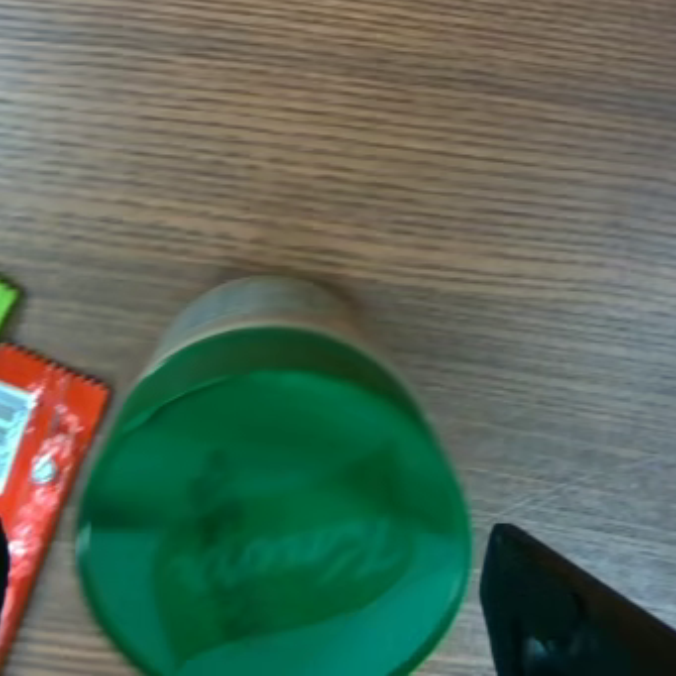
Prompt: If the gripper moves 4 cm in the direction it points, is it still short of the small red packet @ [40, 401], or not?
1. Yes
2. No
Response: 1.

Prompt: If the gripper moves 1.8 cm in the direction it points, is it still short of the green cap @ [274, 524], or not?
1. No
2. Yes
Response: 1.

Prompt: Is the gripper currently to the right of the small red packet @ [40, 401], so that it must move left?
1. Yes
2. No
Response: 1.

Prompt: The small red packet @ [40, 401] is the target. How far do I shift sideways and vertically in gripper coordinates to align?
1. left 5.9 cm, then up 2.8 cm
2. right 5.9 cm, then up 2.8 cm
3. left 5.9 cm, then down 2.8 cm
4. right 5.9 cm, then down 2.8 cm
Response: 3.

